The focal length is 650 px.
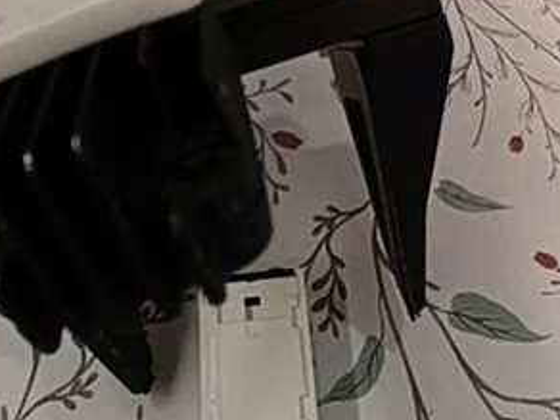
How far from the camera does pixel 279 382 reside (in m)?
0.161

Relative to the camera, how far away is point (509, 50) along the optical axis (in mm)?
259

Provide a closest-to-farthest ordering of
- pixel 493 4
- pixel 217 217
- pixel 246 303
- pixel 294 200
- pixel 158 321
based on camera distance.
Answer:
pixel 217 217, pixel 246 303, pixel 158 321, pixel 294 200, pixel 493 4

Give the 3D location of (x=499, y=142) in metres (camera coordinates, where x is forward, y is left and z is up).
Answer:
(0.230, -0.080, 0.025)

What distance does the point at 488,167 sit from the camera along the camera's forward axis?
224 mm

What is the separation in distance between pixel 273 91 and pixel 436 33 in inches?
4.93

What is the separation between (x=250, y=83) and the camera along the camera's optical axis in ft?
0.836

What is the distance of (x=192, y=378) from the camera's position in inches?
7.28

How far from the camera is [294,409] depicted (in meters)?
0.156

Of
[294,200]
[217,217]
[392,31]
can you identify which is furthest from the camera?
[294,200]

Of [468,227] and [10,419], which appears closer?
[10,419]

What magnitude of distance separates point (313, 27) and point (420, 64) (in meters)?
0.024

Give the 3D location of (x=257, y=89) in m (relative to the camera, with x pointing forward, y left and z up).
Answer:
(0.253, 0.008, 0.047)

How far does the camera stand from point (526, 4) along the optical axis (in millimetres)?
278

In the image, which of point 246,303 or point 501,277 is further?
point 501,277

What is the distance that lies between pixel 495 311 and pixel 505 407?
0.031 meters

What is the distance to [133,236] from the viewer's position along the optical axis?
62 millimetres

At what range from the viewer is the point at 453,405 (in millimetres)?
176

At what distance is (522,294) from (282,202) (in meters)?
0.084

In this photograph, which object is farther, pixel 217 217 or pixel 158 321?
pixel 158 321

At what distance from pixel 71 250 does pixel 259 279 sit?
0.119 m

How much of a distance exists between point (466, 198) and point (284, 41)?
111 mm

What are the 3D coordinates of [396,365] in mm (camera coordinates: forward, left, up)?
(184, -34, -45)
